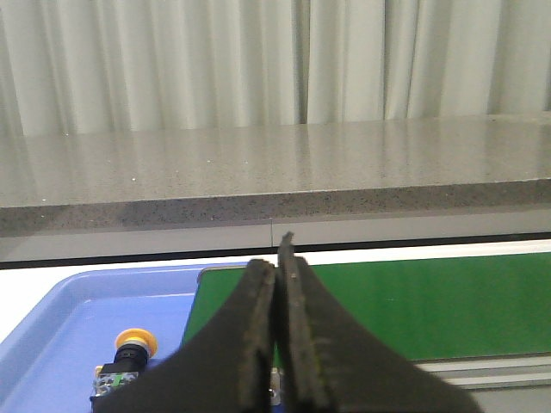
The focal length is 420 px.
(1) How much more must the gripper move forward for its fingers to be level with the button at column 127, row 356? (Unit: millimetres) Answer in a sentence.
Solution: Along where the gripper points, the separation between its tips and the button at column 127, row 356 is 209 millimetres.
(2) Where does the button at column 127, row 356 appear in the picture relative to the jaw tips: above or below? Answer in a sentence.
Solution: The button at column 127, row 356 appears below the jaw tips in the picture.
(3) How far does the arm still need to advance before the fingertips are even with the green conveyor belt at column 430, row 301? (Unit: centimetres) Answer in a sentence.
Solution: Projected onto the approach axis, the distance from the fingertips to the green conveyor belt at column 430, row 301 comes to 21.8 centimetres.
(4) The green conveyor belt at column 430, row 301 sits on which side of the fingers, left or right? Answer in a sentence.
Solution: In the photo, the green conveyor belt at column 430, row 301 is found to the right of the gripper.
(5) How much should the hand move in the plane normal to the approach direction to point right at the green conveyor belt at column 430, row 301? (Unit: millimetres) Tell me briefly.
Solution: Shift 140 millimetres to the right and 152 millimetres down.
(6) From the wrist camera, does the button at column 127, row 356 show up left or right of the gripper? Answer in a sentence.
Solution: The lateral correction needed for the button at column 127, row 356 is to the left.
